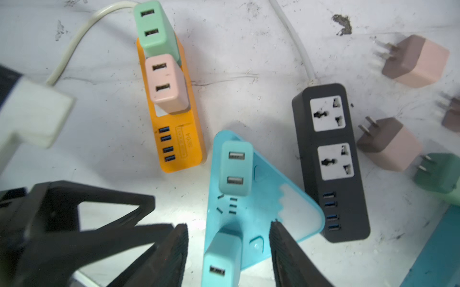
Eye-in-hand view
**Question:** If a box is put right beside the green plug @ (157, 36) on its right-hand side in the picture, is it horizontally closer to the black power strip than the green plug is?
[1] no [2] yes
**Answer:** [2]

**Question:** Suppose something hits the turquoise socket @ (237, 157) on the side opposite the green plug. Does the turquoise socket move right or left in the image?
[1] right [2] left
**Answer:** [2]

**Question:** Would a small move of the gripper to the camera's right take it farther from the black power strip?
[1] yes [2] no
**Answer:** [2]

